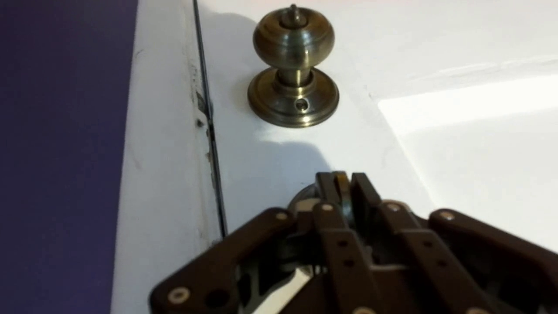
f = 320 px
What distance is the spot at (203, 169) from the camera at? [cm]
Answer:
19.0 cm
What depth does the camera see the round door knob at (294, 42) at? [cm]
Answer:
19.2 cm
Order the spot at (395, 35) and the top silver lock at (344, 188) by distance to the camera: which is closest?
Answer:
the top silver lock at (344, 188)
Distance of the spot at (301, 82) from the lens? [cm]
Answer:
22.2 cm
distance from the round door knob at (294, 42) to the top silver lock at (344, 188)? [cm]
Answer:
9.5 cm
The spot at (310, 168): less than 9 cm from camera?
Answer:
no
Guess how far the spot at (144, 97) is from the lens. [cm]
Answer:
21.2 cm
